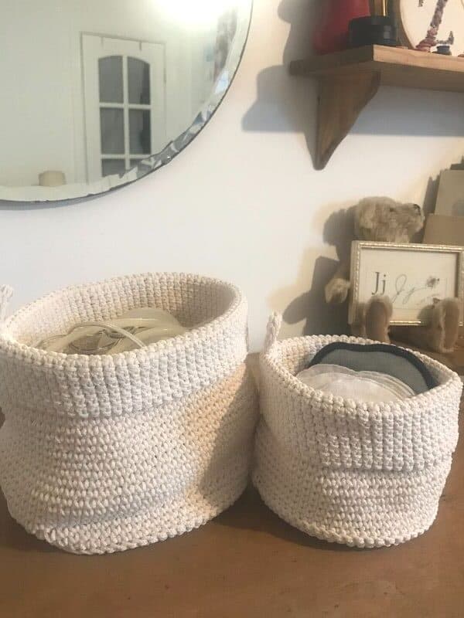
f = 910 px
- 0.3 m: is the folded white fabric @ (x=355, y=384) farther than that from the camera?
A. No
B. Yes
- B. Yes
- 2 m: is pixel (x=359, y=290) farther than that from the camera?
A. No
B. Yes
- A. No
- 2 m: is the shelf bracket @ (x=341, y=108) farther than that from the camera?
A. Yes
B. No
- B. No
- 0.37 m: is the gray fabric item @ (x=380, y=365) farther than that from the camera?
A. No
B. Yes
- B. Yes
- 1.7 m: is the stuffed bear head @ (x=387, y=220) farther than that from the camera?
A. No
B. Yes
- A. No
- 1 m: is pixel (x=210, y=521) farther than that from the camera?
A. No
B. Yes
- A. No
